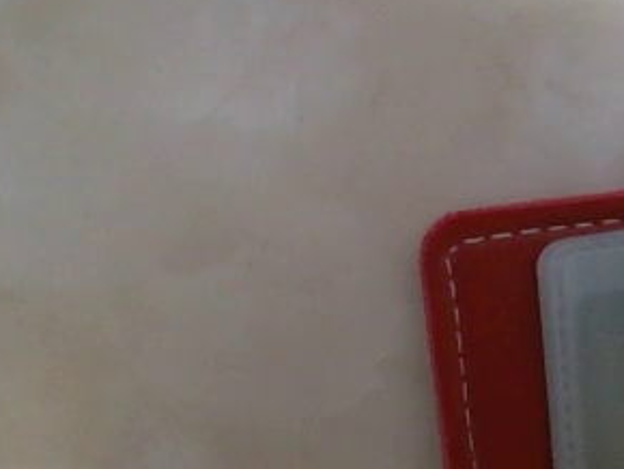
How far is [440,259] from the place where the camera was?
3.72 inches

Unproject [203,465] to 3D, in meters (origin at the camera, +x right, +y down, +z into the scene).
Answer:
(-0.013, 0.028, 0.102)

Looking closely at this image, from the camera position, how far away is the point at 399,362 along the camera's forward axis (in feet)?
0.320

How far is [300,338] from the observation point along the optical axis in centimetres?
9.8

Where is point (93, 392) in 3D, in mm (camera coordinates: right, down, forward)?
(-26, 19, 102)

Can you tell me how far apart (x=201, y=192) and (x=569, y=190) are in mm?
41

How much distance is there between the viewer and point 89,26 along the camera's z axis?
95mm

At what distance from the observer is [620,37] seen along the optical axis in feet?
0.294

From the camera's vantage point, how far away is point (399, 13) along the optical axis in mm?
91

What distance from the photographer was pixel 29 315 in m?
0.101

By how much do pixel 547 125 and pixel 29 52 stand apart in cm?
5.8

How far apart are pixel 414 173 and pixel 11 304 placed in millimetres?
49

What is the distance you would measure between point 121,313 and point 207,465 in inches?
0.83

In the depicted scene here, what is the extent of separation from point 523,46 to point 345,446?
50mm

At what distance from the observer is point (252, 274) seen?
9.7cm

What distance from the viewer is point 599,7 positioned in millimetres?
89

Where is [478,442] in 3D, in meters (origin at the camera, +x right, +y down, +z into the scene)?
(0.019, 0.024, 0.097)
